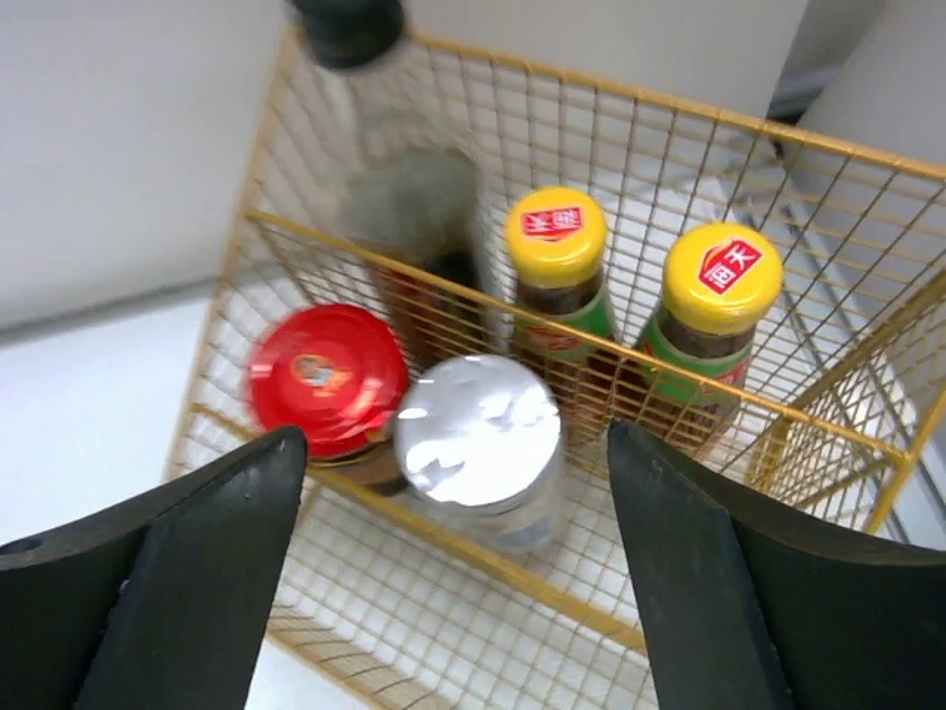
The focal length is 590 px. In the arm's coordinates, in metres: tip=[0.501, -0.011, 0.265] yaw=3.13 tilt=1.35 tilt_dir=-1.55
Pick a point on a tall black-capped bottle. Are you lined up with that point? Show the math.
Tall black-capped bottle: pixel (422, 206)
Where the gripper would land if lowered straight down: (483, 485)
Gap right in the picture ~ -0.017 m
Gap up in the picture ~ 0.096 m
Picture right, in the arm's axes = (cos(yaw), sin(yaw)) = (cos(3.13), sin(3.13)) = (-1.000, 0.012)
Picture up, in the arm's axes = (-sin(yaw), cos(yaw)) = (-0.012, -1.000)
Move = gap right * picture right + gap up * picture up = -0.017 * (-1.000, 0.012) + 0.096 * (-0.012, -1.000) = (0.016, -0.096) m
New position = tip + move = (0.501, -0.011) + (0.016, -0.096) = (0.517, -0.107) m
Distance to move = sqrt(0.016**2 + (-0.096)**2) = 0.097 m
Lined up (within 0.02 m)? 0.097 >= 0.02, so no
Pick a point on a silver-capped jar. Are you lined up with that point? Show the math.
Silver-capped jar: pixel (476, 429)
Where the gripper would land if lowered straight down: (483, 485)
Gap right in the picture ~ -0.002 m
Gap up in the picture ~ 0.019 m
Picture right, in the arm's axes = (cos(yaw), sin(yaw)) = (cos(3.13), sin(3.13)) = (-1.000, 0.012)
Picture up, in the arm's axes = (-sin(yaw), cos(yaw)) = (-0.012, -1.000)
Move = gap right * picture right + gap up * picture up = -0.002 * (-1.000, 0.012) + 0.019 * (-0.012, -1.000) = (0.002, -0.019) m
New position = tip + move = (0.501, -0.011) + (0.002, -0.019) = (0.503, -0.030) m
Distance to move = sqrt(0.002**2 + (-0.019)**2) = 0.019 m
Lined up (within 0.02 m)? 0.019 < 0.02, so yes
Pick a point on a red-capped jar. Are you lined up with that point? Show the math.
Red-capped jar: pixel (327, 382)
Where the gripper would land if lowered straight down: (483, 485)
Gap right in the picture ~ -0.063 m
Gap up in the picture ~ 0.046 m
Picture right, in the arm's axes = (cos(yaw), sin(yaw)) = (cos(3.13), sin(3.13)) = (-1.000, 0.012)
Picture up, in the arm's axes = (-sin(yaw), cos(yaw)) = (-0.012, -1.000)
Move = gap right * picture right + gap up * picture up = -0.063 * (-1.000, 0.012) + 0.046 * (-0.012, -1.000) = (0.062, -0.047) m
New position = tip + move = (0.501, -0.011) + (0.062, -0.047) = (0.563, -0.058) m
Distance to move = sqrt(0.062**2 + (-0.047)**2) = 0.078 m
Lined up (within 0.02 m)? 0.078 >= 0.02, so no
